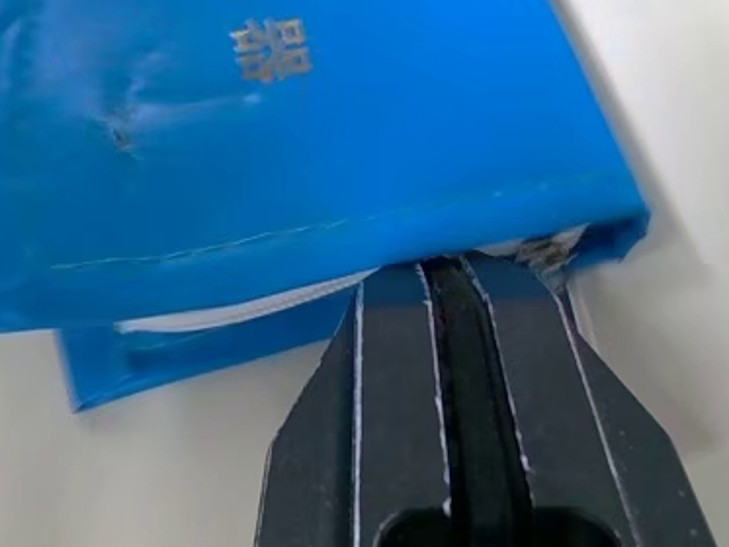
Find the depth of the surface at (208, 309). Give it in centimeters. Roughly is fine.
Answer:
9 cm
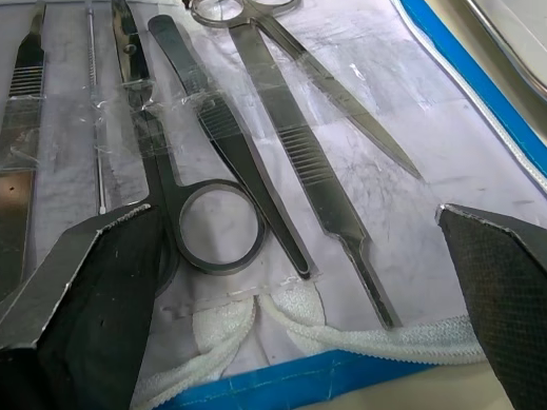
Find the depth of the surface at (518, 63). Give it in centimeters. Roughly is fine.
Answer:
14 cm
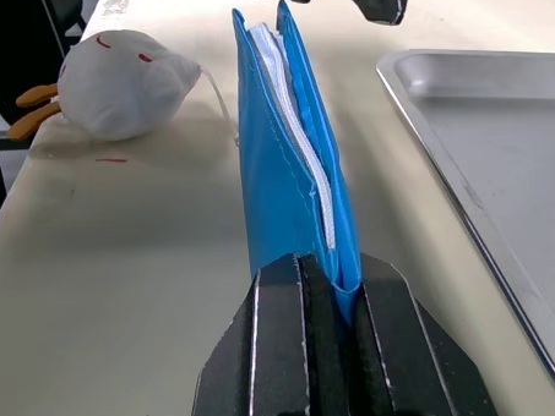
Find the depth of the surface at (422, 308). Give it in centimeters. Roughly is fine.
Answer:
7 cm
